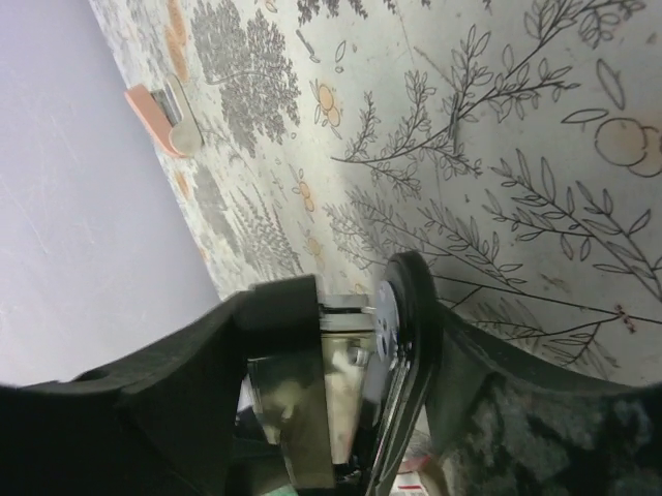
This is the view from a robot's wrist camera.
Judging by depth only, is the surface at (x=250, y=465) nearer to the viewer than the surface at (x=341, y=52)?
nope

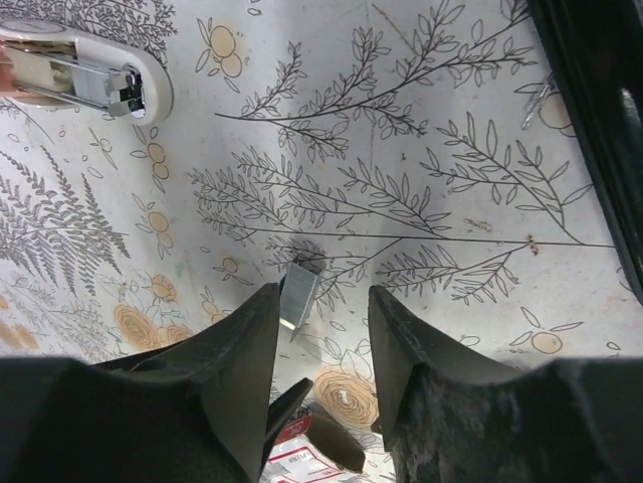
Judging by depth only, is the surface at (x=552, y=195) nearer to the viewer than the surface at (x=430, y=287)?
yep

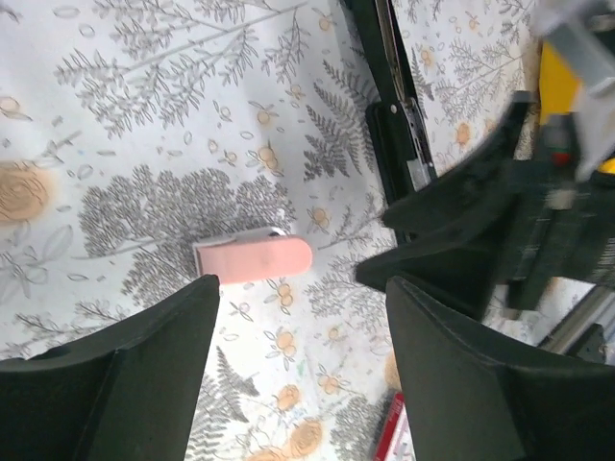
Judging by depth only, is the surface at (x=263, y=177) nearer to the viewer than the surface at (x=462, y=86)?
yep

